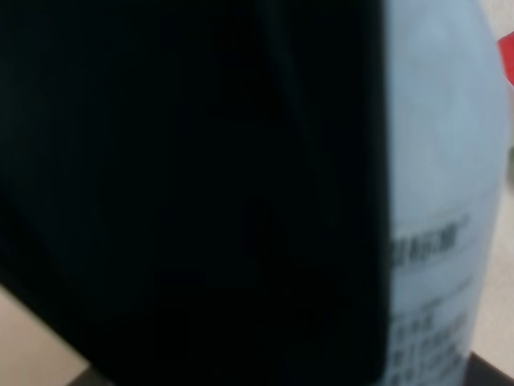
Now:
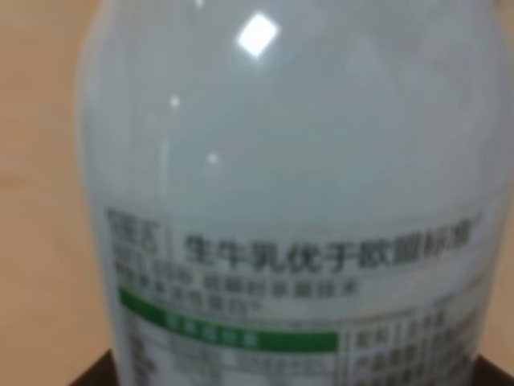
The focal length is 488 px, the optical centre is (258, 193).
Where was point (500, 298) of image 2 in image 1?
out of view
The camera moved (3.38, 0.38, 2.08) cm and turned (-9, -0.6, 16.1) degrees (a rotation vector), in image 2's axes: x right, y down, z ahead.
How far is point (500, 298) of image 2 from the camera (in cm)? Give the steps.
In image 1: out of view, so can't triangulate
Depth by eye ≈ 29.5 cm
